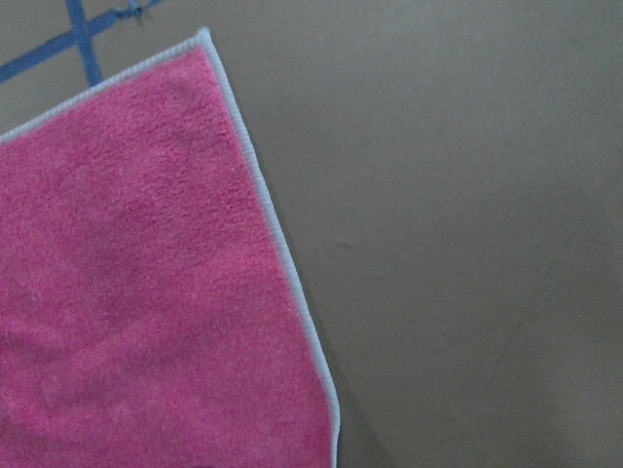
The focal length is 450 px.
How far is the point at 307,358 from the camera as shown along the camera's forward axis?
21.9 centimetres

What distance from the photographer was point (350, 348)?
0.710ft

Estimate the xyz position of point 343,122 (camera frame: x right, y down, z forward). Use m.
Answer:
(0.015, -0.055, 0.223)

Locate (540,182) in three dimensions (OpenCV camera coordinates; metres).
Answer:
(0.102, -0.022, 0.201)

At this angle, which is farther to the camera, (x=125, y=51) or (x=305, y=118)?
(x=125, y=51)

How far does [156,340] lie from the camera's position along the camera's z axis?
0.24m

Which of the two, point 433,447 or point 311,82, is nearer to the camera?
point 433,447

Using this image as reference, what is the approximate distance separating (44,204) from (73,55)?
89 mm

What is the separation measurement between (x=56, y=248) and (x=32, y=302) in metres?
0.03

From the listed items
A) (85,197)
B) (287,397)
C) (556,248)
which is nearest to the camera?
(556,248)

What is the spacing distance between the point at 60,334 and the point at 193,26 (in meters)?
0.18

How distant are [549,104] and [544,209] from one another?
4.7cm

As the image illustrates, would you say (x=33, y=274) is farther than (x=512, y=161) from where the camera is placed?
Yes

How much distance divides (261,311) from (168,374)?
0.201 feet

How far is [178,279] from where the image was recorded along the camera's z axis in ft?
0.77

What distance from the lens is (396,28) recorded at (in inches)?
8.67

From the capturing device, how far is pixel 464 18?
213 millimetres

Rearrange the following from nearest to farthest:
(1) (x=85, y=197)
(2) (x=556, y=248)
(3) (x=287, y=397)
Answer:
(2) (x=556, y=248) < (3) (x=287, y=397) < (1) (x=85, y=197)

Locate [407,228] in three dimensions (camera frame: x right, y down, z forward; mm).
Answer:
(45, -2, 214)

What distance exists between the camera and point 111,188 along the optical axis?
0.25 meters

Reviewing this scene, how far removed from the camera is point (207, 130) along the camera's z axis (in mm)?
236

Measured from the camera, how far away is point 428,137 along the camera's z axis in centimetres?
21.4

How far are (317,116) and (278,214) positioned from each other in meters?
0.05
